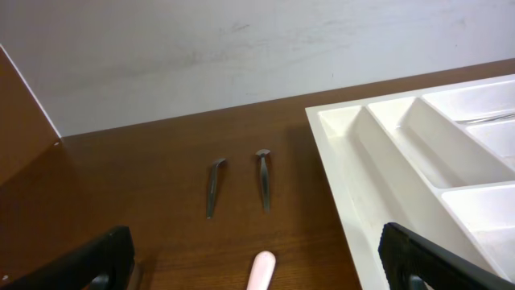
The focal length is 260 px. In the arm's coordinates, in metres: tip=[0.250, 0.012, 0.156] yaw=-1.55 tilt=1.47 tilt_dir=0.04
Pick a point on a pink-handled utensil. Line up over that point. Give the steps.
Pink-handled utensil: pixel (263, 265)
Spot straight below the gripper: below the picture
Offset right in the picture ~ -0.023 m
Offset up in the picture ~ 0.093 m
Picture right, in the arm's axes = (cos(yaw), sin(yaw)) = (cos(-1.55), sin(-1.55)) = (0.021, -1.000)
Picture up, in the arm's axes = (-sin(yaw), cos(yaw)) = (1.000, 0.021)
Move = offset right * picture right + offset up * picture up = -0.023 * (0.021, -1.000) + 0.093 * (1.000, 0.021) = (0.093, 0.025) m
Goal = tip + move = (0.250, 0.012) + (0.093, 0.025) = (0.343, 0.037) m
Length of the move = sqrt(0.093**2 + 0.025**2) = 0.096 m
Already lined up (within 0.02 m)? 0.096 >= 0.02, so no
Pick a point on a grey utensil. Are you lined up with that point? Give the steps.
Grey utensil: pixel (261, 153)
Spot straight below the gripper: below the picture
Offset right in the picture ~ -0.023 m
Offset up in the picture ~ 0.297 m
Picture right, in the arm's axes = (cos(yaw), sin(yaw)) = (cos(-1.55), sin(-1.55)) = (0.021, -1.000)
Picture up, in the arm's axes = (-sin(yaw), cos(yaw)) = (1.000, 0.021)
Move = offset right * picture right + offset up * picture up = -0.023 * (0.021, -1.000) + 0.297 * (1.000, 0.021) = (0.297, 0.029) m
Goal = tip + move = (0.250, 0.012) + (0.297, 0.029) = (0.547, 0.041) m
Length of the move = sqrt(0.297**2 + 0.029**2) = 0.298 m
Lined up (within 0.02 m)? 0.298 >= 0.02, so no
